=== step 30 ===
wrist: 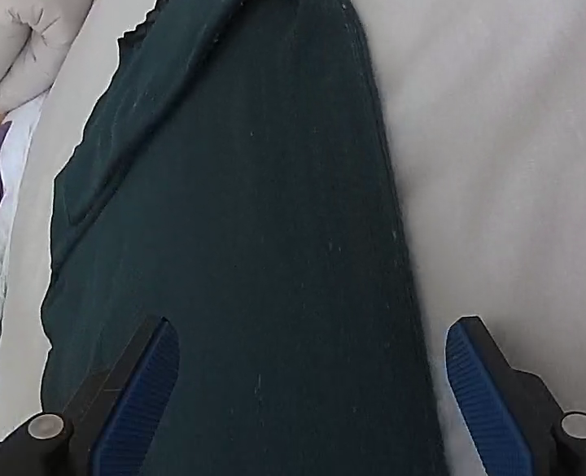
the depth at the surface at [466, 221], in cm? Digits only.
13.8

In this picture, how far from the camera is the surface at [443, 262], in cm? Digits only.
14.2

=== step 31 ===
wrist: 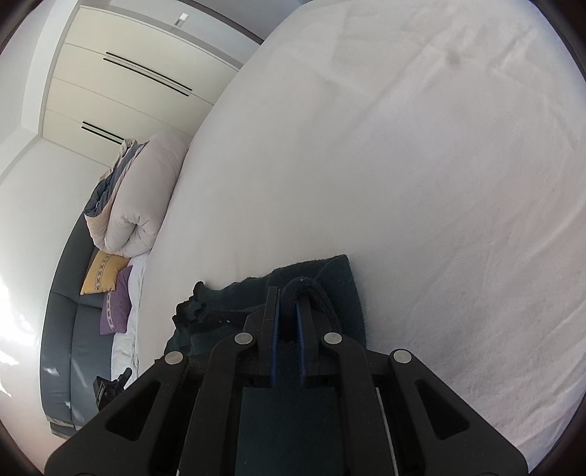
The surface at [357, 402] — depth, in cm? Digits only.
5.1

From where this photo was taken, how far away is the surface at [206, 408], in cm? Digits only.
4.7

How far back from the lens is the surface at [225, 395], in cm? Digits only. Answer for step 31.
5.3

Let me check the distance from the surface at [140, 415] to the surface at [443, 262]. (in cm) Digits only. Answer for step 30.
9.3

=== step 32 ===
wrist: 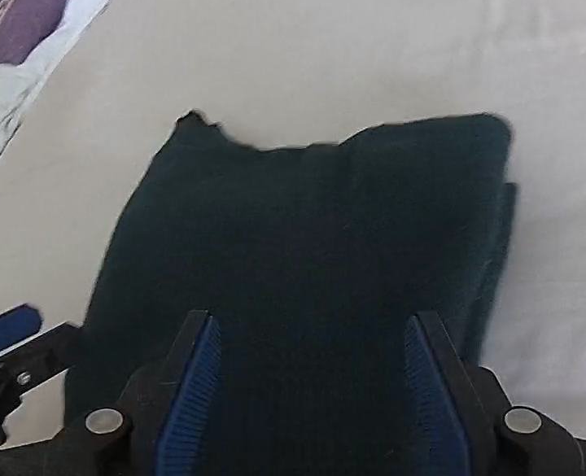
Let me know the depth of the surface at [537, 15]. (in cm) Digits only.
28.7

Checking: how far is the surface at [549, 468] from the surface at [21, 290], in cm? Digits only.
50.8

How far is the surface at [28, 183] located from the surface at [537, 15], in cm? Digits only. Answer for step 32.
61.8

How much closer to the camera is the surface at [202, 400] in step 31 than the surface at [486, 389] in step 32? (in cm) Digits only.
4.1

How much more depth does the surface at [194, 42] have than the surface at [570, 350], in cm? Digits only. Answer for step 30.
25.8

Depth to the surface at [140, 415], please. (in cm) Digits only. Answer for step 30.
9.7

